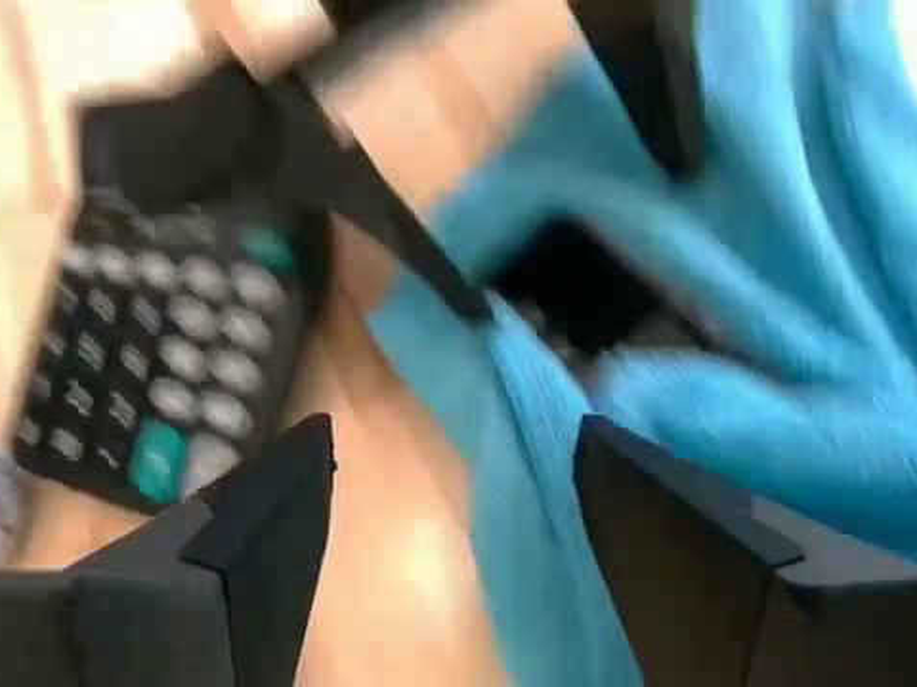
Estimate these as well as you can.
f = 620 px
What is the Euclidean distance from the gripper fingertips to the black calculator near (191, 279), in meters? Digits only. 0.138
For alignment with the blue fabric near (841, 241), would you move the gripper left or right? right
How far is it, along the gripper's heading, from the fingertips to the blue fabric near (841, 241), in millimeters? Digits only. 78
